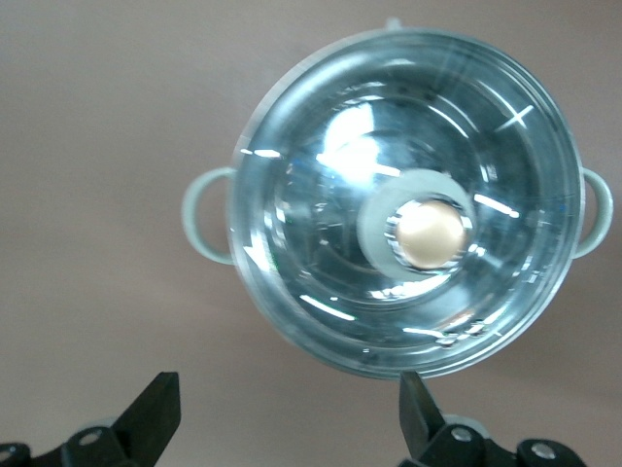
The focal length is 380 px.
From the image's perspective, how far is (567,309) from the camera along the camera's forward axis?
410mm

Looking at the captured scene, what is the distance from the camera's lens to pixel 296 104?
0.829 feet

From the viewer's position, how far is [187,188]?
1.278ft

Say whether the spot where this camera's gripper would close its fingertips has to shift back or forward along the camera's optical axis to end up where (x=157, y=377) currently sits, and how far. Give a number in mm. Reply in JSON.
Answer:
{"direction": "back", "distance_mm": 22}

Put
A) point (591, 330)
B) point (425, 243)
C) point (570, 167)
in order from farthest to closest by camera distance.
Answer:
point (591, 330)
point (570, 167)
point (425, 243)

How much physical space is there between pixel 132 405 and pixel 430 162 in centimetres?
28.1

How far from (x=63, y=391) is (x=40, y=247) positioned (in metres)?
0.170

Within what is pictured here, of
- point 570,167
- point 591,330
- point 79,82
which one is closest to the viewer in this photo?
point 570,167

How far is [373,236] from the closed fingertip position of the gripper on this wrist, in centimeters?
9.6

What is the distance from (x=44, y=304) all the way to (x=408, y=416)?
1.424ft

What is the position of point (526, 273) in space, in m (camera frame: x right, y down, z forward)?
(0.159, 0.027, 0.281)

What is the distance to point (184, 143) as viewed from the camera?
0.381 meters

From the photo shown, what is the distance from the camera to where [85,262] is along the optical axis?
1.326ft

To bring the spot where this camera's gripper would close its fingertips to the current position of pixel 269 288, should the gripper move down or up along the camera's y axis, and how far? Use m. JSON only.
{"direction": "up", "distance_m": 0.025}

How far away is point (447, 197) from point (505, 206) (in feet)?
0.393

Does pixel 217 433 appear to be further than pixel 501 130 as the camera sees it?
Yes

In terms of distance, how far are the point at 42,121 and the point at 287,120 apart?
0.286 m

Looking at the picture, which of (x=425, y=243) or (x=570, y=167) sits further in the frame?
(x=570, y=167)

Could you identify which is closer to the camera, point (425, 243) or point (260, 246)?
point (425, 243)

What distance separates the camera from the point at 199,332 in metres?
0.419

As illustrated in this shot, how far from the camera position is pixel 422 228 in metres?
0.201

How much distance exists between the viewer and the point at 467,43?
239 millimetres

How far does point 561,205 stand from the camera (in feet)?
0.875

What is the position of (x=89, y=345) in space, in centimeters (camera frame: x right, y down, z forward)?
(-25.3, 12.2, 42.2)

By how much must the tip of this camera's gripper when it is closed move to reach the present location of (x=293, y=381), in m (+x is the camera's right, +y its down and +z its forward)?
(-0.014, 0.102, 0.265)

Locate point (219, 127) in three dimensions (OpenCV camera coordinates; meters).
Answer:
(-0.095, -0.110, 0.378)

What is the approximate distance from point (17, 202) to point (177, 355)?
0.233m
